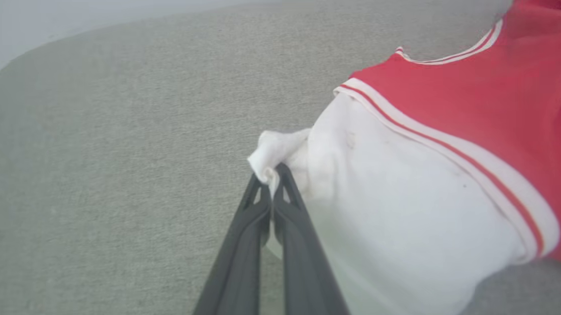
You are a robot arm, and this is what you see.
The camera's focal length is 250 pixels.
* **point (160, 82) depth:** 245 mm.
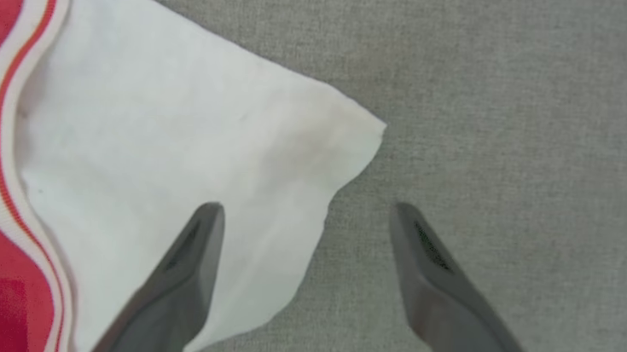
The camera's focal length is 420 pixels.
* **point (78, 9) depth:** 141 mm.
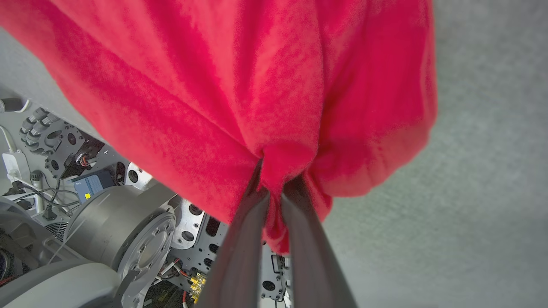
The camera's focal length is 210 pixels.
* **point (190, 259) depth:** 467 mm.
